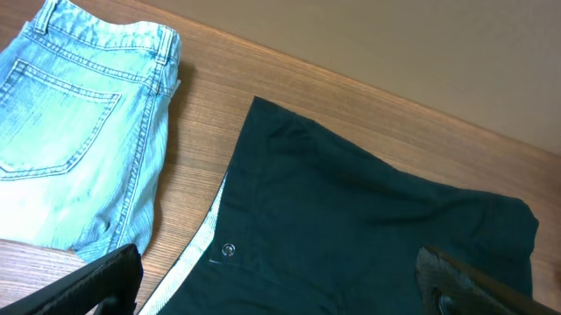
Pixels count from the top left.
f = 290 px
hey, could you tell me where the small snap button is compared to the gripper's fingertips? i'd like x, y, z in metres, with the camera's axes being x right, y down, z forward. [-0.063, 0.078, 0.253]
